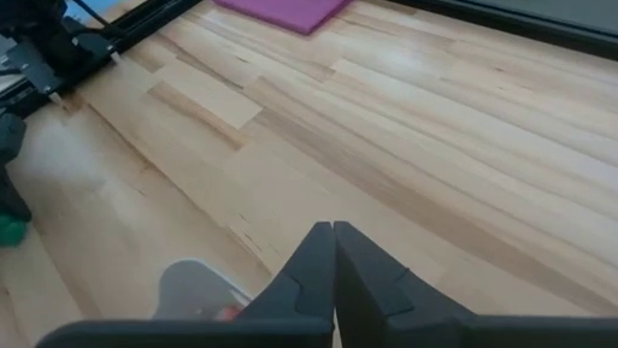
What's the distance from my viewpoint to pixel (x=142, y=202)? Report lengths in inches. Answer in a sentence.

It's roughly 16.0 inches from the lens.

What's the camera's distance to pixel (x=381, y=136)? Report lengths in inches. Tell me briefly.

Depth: 15.8 inches.

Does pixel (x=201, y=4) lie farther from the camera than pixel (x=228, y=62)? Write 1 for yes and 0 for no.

1

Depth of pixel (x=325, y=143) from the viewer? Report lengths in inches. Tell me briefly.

16.1 inches from the camera.

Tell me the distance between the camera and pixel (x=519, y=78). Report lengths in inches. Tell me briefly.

16.3 inches, roughly.

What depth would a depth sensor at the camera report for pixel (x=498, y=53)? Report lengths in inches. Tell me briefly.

Depth: 17.5 inches.

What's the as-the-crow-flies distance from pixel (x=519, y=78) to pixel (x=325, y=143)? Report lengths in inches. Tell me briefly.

8.5 inches

